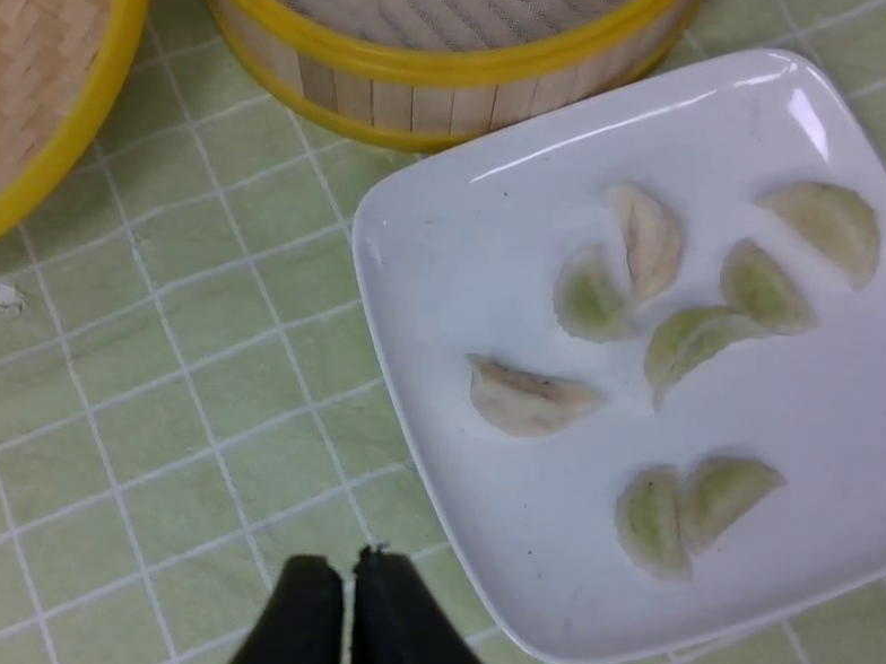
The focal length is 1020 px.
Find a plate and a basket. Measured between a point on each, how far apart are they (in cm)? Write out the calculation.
Plate: pixel (869, 404), depth ≈ 43.4 cm
Basket: pixel (372, 60), depth ≈ 42.9 cm
Gap in the image plane ≈ 25.6 cm
Depth gap = 43.4 - 42.9 = 0.5 cm
Straight-line distance = sqrt(gap in the image plane^2 + depth gap^2) = sqrt(25.6^2 + 0.5^2) = 25.6 cm
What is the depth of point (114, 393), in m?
0.465
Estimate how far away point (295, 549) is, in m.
0.439
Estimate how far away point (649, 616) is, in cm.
41.4
